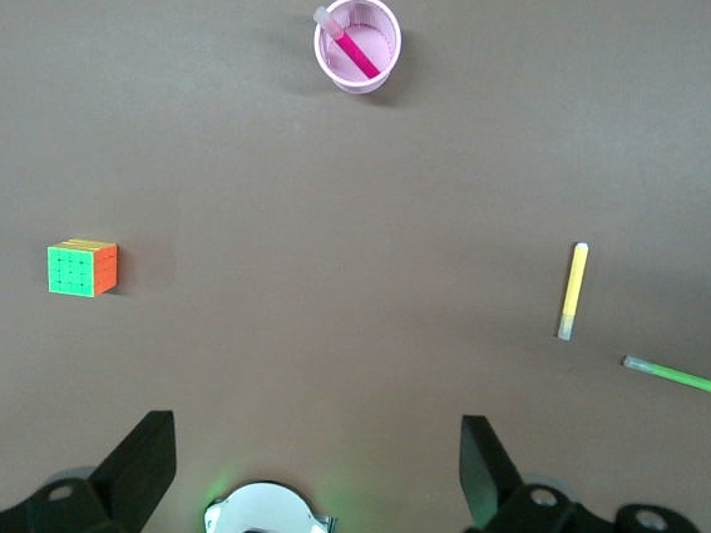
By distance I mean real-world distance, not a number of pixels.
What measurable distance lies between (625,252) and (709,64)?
24.1 cm

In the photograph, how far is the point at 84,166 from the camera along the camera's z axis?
2.071 ft

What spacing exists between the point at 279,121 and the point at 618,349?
1.798ft

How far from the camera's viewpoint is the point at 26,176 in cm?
63.6

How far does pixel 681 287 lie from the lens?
2.115 feet

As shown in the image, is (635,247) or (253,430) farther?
(253,430)

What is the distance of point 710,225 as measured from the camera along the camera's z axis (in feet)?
2.046

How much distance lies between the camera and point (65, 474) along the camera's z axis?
744 mm

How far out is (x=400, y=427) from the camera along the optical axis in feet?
2.315

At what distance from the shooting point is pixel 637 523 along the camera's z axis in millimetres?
96

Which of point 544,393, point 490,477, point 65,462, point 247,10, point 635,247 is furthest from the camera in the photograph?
point 65,462

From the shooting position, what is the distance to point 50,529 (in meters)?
0.092

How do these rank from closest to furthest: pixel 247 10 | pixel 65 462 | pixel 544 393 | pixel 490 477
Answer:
pixel 490 477, pixel 247 10, pixel 544 393, pixel 65 462

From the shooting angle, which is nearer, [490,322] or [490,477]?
[490,477]

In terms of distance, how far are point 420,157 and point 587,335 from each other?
1.090 feet

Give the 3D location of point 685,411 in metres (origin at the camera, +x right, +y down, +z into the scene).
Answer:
(0.463, 0.204, 0.686)

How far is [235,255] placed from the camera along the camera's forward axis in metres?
0.653

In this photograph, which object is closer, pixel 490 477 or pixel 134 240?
pixel 490 477

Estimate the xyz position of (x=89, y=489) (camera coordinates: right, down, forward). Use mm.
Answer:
(-59, 50, 107)

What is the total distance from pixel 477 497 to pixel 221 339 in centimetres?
59.3

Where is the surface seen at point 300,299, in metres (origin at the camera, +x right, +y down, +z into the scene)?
(-0.075, 0.044, 0.665)

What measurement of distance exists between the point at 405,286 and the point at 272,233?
7.52 inches

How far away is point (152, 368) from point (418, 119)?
1.657ft
